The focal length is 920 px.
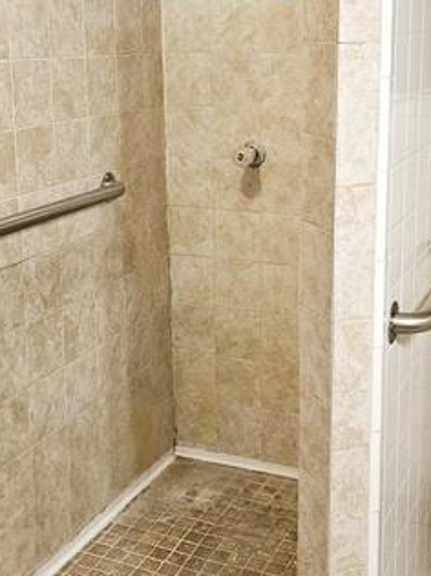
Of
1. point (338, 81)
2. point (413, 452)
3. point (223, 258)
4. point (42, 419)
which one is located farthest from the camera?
point (223, 258)

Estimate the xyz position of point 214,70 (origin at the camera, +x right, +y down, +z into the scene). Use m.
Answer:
(0.00, -0.64, 2.68)

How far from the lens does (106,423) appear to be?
8.65 feet

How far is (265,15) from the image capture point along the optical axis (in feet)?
8.44

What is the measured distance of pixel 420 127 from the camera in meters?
1.74

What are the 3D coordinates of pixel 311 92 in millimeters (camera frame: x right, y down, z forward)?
(164, -335, 1548)

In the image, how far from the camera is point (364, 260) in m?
1.54

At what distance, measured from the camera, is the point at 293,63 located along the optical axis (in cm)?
258

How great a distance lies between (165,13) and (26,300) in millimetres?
1011

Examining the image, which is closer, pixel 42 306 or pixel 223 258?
pixel 42 306

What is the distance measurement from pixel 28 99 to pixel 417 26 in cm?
95

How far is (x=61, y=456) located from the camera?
7.99ft

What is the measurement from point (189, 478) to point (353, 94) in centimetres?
175

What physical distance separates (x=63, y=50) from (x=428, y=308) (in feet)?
3.70

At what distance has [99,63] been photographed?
7.91 ft

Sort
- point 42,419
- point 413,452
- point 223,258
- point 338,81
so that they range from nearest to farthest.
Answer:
point 338,81
point 413,452
point 42,419
point 223,258

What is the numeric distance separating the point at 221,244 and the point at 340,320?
130 centimetres

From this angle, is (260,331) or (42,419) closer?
(42,419)

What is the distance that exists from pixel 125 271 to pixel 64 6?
77 cm

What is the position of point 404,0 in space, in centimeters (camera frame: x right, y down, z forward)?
(32, -49, 153)

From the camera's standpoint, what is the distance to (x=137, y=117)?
2.63 m

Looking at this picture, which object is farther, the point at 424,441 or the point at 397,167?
the point at 424,441

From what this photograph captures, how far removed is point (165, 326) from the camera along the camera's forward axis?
115 inches
